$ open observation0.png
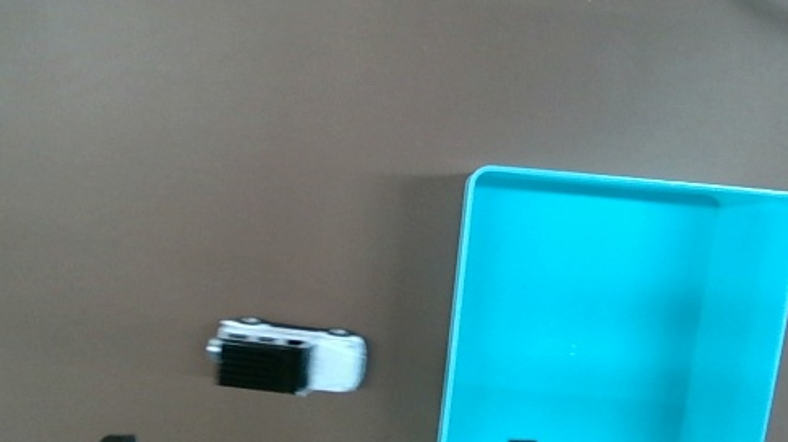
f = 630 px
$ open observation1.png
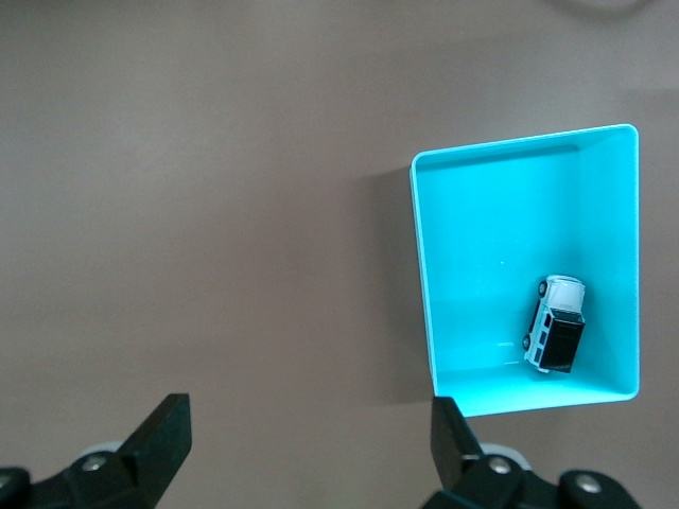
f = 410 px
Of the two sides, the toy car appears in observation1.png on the right.
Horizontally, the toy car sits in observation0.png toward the left.
